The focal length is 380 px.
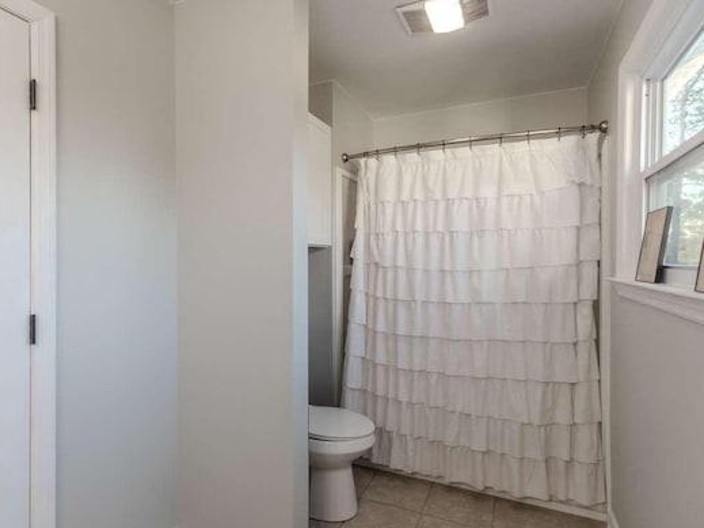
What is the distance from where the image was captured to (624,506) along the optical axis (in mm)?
1687

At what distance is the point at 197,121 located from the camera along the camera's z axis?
1.67m

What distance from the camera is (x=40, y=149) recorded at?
1200mm

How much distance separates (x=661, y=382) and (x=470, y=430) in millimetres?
1157

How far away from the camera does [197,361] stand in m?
1.69

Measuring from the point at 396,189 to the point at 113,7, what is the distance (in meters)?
1.60

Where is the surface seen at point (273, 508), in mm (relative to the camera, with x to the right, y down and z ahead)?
(-322, 989, 1567)

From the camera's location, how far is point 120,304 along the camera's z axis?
1474 mm

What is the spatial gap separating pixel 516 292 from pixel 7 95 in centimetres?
225

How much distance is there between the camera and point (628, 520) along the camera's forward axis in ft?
5.34

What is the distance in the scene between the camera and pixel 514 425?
2.12 metres

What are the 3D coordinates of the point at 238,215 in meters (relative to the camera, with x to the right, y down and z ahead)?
(-0.48, -0.21, 1.60)

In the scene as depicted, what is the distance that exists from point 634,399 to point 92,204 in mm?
2158

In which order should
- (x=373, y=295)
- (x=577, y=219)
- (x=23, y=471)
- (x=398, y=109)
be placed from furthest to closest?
(x=398, y=109)
(x=373, y=295)
(x=577, y=219)
(x=23, y=471)

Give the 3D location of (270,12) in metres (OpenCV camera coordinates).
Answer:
(-0.33, -1.01, 1.52)

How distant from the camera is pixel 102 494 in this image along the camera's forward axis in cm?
141

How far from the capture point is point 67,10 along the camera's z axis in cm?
127

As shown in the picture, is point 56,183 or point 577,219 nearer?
point 56,183

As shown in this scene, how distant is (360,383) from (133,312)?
4.70 ft

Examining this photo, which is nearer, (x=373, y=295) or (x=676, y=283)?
(x=676, y=283)

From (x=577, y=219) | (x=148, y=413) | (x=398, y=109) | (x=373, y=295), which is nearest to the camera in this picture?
(x=148, y=413)

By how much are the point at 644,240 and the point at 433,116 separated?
1.86 metres

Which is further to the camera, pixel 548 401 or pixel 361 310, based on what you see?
pixel 361 310
